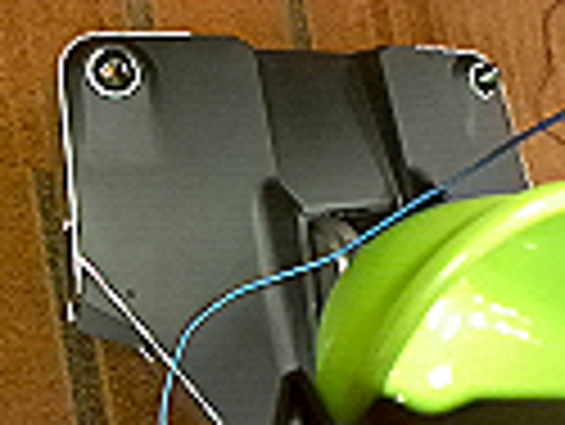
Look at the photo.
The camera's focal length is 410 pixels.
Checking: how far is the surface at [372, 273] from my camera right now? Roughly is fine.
Looks like 5 inches.
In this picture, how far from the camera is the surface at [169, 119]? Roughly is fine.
It's about 18 inches away.
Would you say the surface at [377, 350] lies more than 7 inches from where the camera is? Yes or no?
No.
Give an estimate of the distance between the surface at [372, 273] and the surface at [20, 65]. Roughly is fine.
Around 29 inches, point to point.
